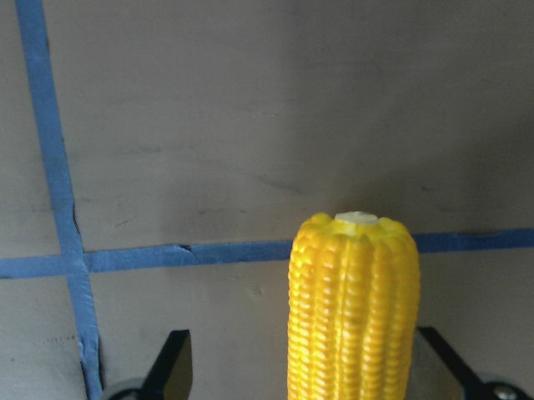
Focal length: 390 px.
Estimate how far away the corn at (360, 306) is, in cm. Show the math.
Real size ≈ 4.8 cm
Edge pixels: (290, 305), (417, 307)
Size in pixels = √((417 - 290)² + (307 - 305)²) = 127 px
Distance = focal length × real size / size in pixels = 390 × 4.8 / 127 = 14.7 cm
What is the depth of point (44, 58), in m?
0.154
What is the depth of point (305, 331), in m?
0.148
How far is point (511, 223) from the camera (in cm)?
18.1
